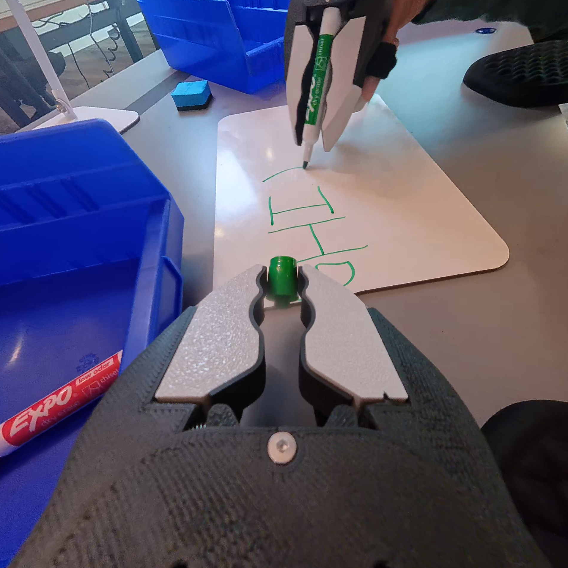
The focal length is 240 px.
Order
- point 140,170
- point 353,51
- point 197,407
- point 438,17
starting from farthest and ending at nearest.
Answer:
point 438,17, point 353,51, point 140,170, point 197,407

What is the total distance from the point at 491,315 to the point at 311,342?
151mm

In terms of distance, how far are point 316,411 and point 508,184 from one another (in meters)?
0.266

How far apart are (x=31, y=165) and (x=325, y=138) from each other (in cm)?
22.5

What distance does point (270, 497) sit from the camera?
0.043 m

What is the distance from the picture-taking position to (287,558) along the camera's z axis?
0.122 ft

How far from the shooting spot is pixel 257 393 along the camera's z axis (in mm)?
76

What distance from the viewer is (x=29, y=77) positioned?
1.196m

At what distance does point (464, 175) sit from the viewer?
235mm

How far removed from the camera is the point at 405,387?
66 mm

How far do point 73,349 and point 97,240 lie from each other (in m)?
0.086

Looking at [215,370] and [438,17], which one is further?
[438,17]

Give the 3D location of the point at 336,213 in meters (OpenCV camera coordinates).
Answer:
(0.049, -0.066, 0.223)

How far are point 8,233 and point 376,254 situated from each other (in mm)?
281

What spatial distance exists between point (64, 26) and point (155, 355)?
210.5 cm

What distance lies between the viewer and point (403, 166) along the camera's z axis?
9.89 inches

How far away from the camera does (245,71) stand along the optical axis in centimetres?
35.9

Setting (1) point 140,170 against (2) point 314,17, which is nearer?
(1) point 140,170

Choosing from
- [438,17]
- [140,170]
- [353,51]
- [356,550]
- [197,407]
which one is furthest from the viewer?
[438,17]

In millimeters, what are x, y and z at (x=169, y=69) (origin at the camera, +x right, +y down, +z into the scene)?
(-237, -443, 493)

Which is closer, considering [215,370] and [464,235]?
[215,370]

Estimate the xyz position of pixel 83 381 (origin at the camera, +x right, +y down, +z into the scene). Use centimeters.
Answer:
(-11.8, 5.7, 14.1)

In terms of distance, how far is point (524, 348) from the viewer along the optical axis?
14.7 cm
